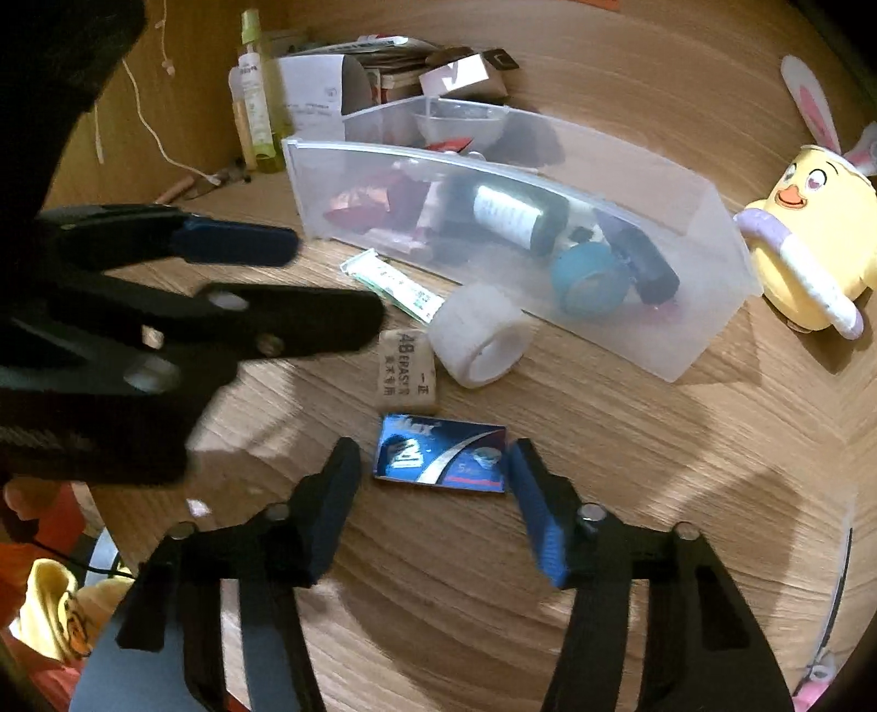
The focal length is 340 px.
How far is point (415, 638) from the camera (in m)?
0.085
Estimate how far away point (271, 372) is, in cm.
15.1
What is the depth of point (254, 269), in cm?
20.2
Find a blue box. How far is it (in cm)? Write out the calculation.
Location: (418, 451)
Edges: (378, 445), (503, 460)
Span in the image = √((503 - 378)² + (460 - 445)²) = 126 px
Real span ≈ 4.7 cm
Distance from the camera = focal length × real span / span in the image = 340 × 4.7 / 126 = 12.7 cm
